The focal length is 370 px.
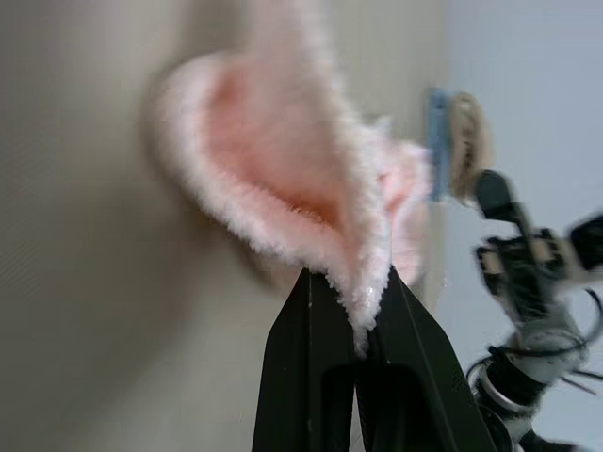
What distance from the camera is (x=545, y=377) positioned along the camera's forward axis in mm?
355

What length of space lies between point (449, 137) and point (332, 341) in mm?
486

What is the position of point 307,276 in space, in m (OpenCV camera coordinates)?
(0.001, 0.009, 0.071)

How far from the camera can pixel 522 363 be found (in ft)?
1.184

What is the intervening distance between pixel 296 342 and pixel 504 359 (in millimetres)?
394

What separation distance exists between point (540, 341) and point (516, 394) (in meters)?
0.077

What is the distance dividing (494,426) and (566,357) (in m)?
0.107

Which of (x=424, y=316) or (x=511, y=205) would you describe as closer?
(x=424, y=316)

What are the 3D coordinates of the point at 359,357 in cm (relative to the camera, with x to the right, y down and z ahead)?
(1.0, 2.2, 6.3)

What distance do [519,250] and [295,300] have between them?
0.283 meters

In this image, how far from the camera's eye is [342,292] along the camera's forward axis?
0.069 m

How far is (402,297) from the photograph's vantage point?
2.72 inches

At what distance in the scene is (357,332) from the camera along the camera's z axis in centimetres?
6.4

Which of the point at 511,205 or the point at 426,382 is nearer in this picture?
the point at 426,382

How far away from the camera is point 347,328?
0.064 m

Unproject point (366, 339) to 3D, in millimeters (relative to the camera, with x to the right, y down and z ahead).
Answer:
(11, 19, 64)

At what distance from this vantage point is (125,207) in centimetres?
8.6

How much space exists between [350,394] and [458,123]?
49.2cm

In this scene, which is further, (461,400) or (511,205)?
(511,205)

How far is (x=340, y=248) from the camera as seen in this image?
0.238ft

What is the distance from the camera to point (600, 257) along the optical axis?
0.862 feet
